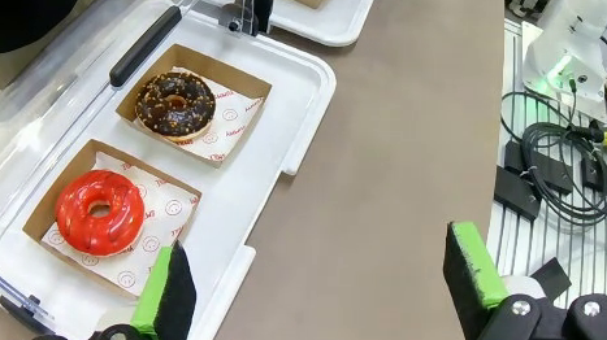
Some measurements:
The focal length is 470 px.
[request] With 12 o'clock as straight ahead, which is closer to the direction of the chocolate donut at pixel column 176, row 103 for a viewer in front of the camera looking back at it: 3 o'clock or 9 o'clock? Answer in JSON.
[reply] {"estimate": "3 o'clock"}
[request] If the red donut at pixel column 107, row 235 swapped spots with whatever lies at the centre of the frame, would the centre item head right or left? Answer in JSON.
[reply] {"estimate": "left"}
